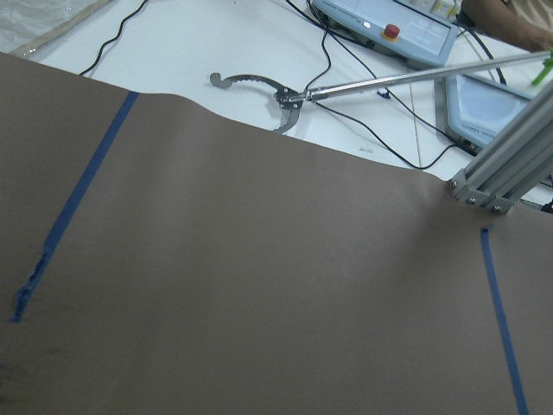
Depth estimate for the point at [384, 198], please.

about 431 millimeters

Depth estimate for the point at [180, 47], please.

about 663 millimeters

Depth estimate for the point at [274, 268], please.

about 346 millimeters

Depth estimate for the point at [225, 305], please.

about 316 millimeters

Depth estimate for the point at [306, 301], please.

about 336 millimeters

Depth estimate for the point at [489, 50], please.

about 983 millimeters

